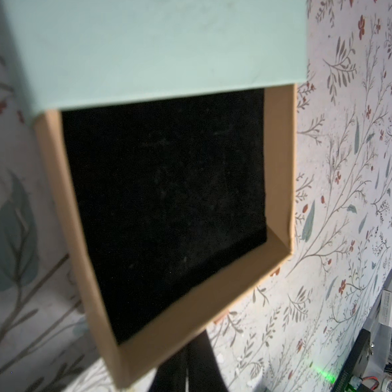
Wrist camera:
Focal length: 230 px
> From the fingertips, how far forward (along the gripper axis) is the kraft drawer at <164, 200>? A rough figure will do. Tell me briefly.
The gripper's remaining advance to be level with the kraft drawer at <164, 200> is 1 cm.
